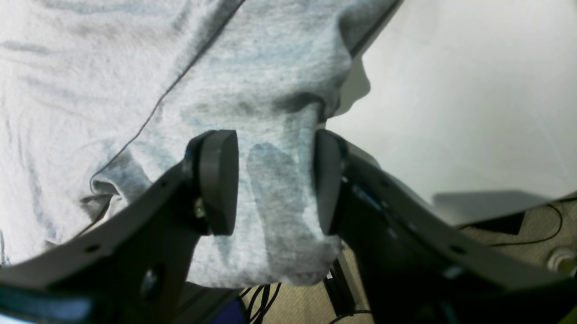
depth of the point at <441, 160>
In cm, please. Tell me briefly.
About 10.1cm.
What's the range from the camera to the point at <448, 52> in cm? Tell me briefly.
I'd estimate 9.5cm.
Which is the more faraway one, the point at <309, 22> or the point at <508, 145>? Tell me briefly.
Looks like the point at <309, 22>.
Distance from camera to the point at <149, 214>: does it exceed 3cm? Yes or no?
yes
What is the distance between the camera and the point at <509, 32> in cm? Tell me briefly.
8.7cm.
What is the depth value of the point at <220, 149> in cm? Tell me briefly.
Roughly 8.4cm.
